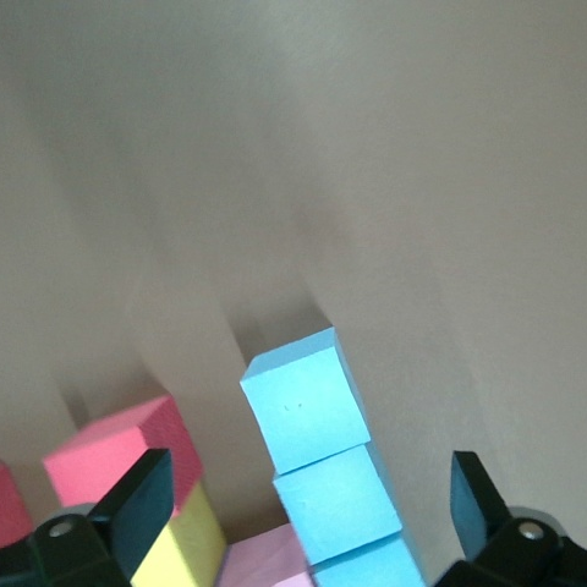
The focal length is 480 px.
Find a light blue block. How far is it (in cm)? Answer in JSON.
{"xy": [335, 498], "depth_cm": 26.8}
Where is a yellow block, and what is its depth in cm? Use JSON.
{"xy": [184, 557], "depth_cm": 28.1}
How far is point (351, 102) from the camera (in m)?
0.306
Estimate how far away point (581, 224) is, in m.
0.319
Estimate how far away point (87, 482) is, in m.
0.272
